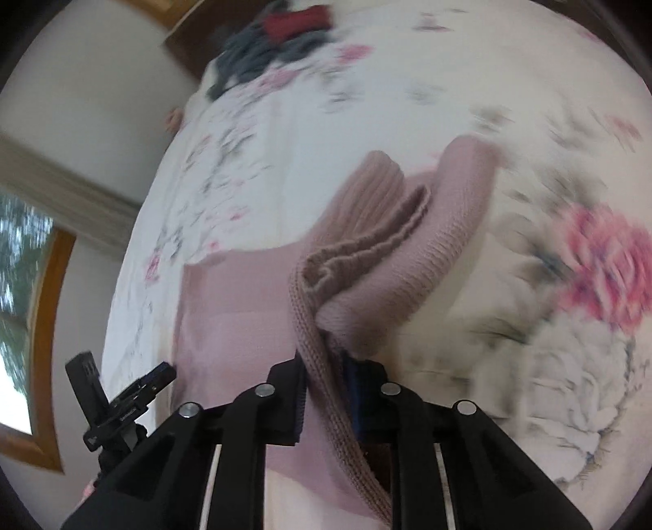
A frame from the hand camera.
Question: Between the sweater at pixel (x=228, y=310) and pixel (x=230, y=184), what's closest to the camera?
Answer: The sweater at pixel (x=228, y=310)

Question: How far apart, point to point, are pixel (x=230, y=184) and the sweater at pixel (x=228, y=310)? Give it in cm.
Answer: Approx. 28.6 centimetres

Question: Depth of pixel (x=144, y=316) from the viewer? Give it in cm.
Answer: Approx. 51.1 centimetres

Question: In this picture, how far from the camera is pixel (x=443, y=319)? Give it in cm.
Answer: Approx. 16.9 centimetres

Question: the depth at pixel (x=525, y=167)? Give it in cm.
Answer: Approx. 15.7 centimetres

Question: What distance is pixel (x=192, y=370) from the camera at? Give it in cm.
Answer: Approx. 31.0 centimetres

